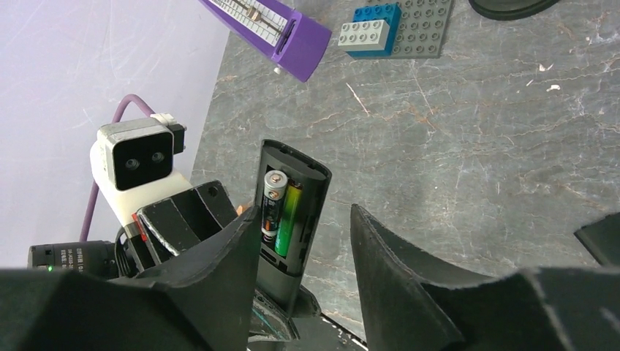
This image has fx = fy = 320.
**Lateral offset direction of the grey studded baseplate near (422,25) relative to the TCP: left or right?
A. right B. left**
A

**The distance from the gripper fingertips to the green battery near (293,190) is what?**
1.4cm.

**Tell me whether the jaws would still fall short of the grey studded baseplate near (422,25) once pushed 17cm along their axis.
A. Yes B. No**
A

